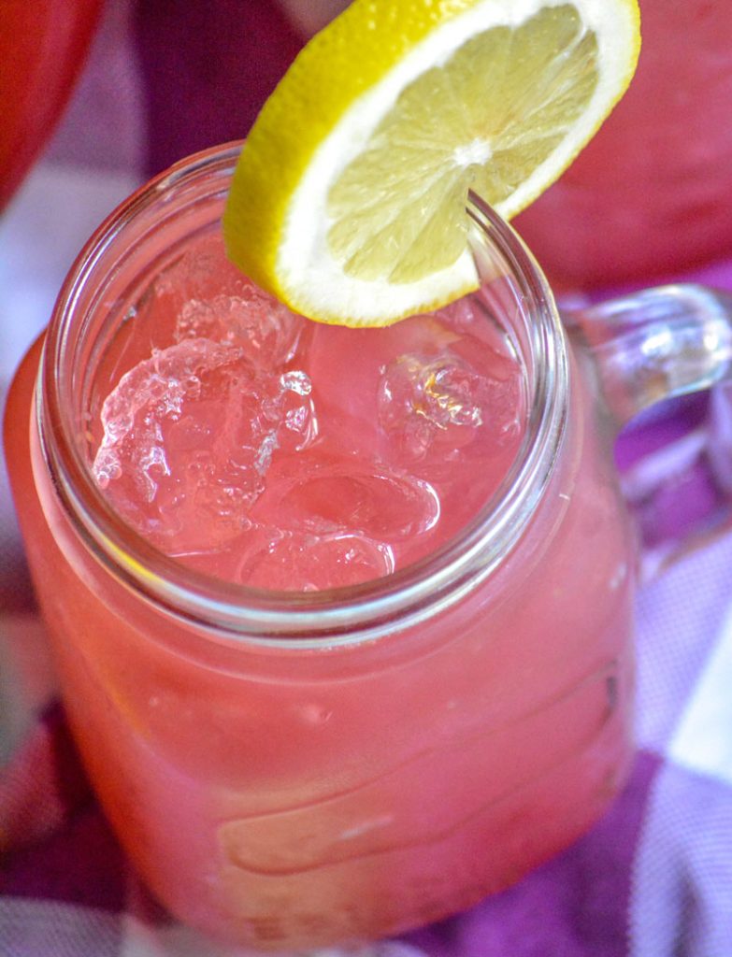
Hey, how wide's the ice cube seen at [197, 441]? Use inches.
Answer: 1.1 in.
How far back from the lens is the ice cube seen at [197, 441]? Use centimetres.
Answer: 27.3 cm.
